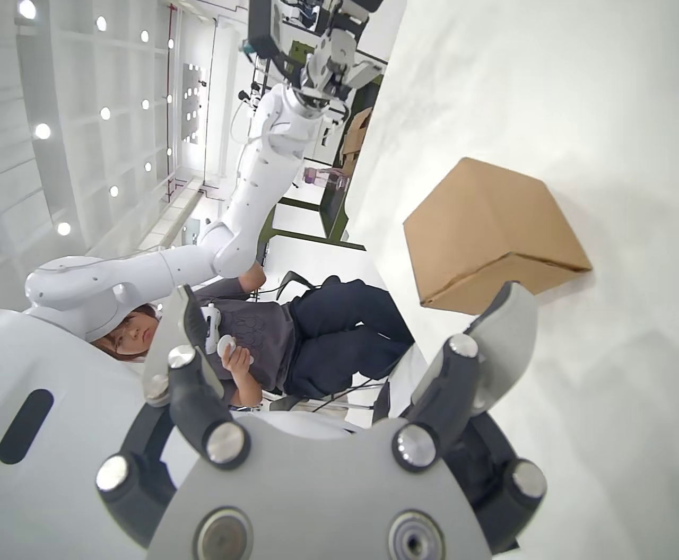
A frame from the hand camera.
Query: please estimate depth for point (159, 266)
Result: 452 millimetres.
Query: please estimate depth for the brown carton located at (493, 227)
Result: 146 millimetres.
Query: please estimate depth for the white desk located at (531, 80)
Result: 198 millimetres.
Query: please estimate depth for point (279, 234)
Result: 1081 millimetres.
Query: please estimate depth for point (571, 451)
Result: 149 millimetres.
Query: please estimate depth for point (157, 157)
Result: 6272 millimetres.
